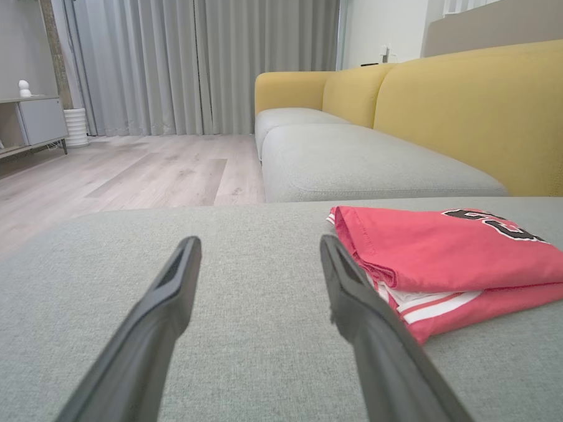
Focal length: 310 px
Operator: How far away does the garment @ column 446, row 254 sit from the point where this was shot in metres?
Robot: 0.29 m
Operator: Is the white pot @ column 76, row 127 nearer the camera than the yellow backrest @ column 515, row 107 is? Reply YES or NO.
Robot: NO
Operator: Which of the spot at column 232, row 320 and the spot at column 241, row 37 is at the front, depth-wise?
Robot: the spot at column 232, row 320
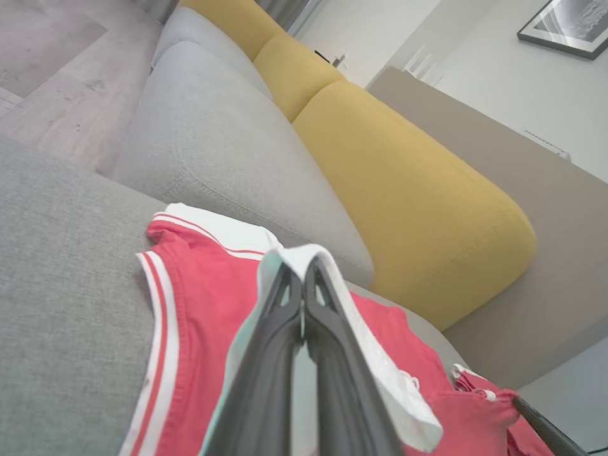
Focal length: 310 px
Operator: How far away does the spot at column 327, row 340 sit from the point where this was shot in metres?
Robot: 0.07 m
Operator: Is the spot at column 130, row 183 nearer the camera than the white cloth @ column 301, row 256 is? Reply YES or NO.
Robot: NO
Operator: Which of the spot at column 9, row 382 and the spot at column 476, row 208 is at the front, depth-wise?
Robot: the spot at column 9, row 382
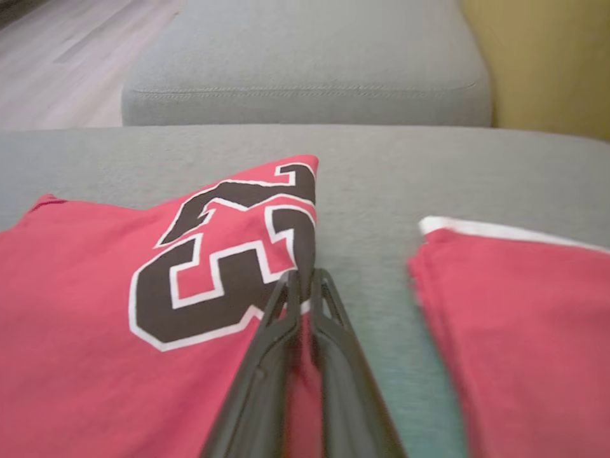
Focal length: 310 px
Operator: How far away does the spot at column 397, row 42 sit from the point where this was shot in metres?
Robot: 0.45 m
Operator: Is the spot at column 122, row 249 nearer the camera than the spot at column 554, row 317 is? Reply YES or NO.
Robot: NO
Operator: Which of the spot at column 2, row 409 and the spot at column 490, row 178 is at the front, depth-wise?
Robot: the spot at column 2, row 409
